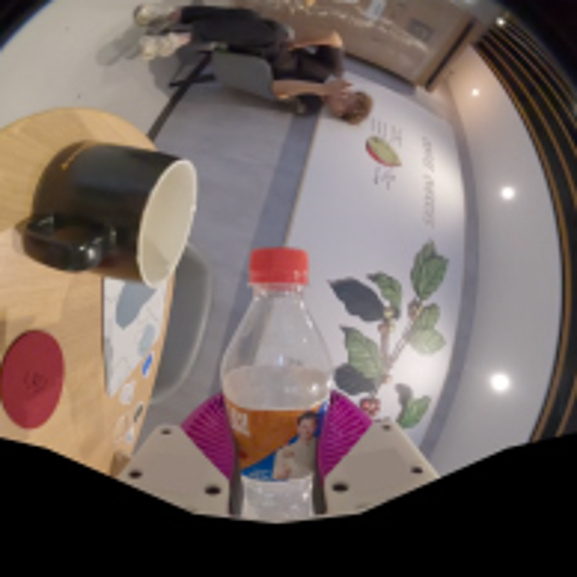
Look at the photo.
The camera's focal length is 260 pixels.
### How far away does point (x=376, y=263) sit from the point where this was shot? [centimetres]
132.4

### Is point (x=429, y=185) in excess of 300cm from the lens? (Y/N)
N

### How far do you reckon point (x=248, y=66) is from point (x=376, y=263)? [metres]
1.307

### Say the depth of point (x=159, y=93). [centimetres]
123.8

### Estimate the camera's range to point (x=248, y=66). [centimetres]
101.1

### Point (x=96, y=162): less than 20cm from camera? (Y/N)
Y

